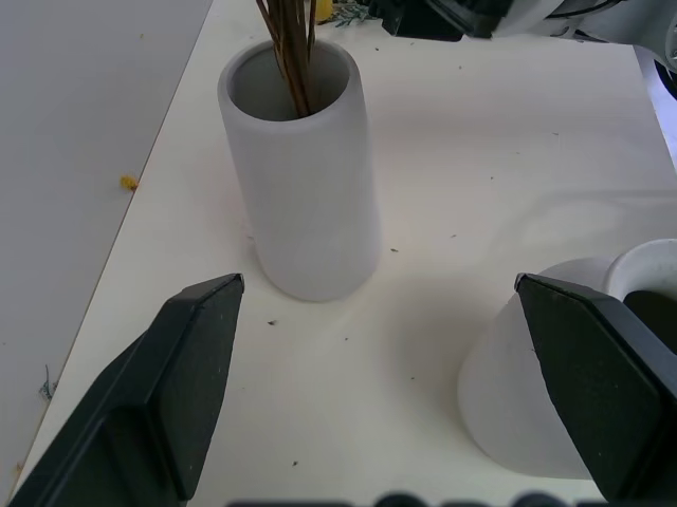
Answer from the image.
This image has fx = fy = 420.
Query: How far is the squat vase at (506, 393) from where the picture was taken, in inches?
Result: Approximately 6.2 inches.
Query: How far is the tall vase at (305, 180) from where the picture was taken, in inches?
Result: Approximately 6.7 inches.
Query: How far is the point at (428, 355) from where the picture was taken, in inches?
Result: Approximately 9.8 inches.
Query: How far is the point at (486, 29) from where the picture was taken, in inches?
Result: Approximately 3.8 inches.
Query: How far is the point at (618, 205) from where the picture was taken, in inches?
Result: Approximately 11.3 inches.
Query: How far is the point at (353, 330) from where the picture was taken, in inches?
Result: Approximately 10.3 inches.
